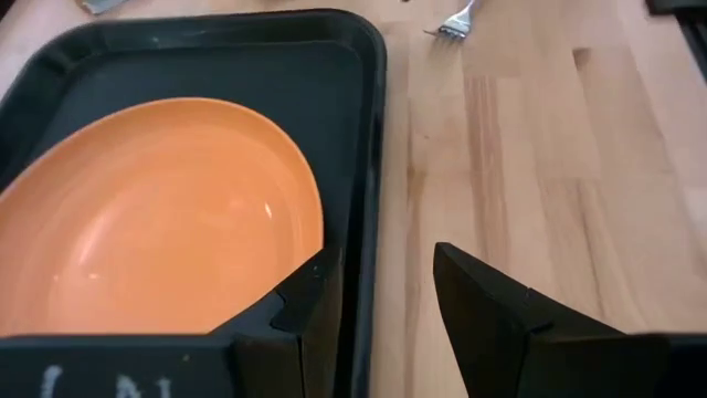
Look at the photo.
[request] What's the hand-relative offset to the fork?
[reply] Right by 8.0 centimeters; up by 9.4 centimeters; forward by 26.4 centimeters
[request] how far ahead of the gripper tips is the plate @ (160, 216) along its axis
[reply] 15.3 centimeters
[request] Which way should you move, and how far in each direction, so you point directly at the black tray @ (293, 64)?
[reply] Left by 7.0 centimeters; up by 6.2 centimeters
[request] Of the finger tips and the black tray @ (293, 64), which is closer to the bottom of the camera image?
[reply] The finger tips
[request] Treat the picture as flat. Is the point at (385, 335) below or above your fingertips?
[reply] Below
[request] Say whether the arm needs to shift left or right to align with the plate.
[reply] Left
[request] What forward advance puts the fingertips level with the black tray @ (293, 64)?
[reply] 25.8 centimeters
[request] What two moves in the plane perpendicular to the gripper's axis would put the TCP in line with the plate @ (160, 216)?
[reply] Left by 15.9 centimeters; down by 4.7 centimeters
